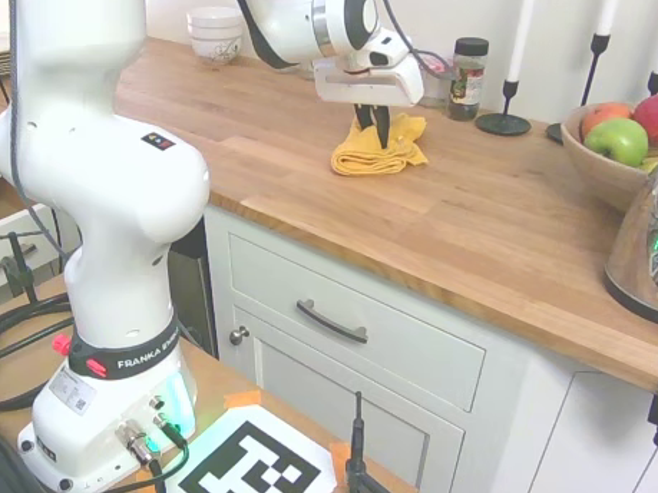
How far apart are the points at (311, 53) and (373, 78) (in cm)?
15.4
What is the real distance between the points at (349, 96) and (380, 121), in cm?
7.0
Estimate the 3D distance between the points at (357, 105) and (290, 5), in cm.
24.9
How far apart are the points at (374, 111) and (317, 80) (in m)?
0.118
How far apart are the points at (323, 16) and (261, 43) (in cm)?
10.1
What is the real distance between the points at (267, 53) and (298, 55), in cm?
4.7
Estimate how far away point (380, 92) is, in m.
0.932
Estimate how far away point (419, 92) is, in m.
0.905
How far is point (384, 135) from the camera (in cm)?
101.5
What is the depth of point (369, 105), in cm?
97.5
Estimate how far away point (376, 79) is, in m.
0.924
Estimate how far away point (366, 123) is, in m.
1.008
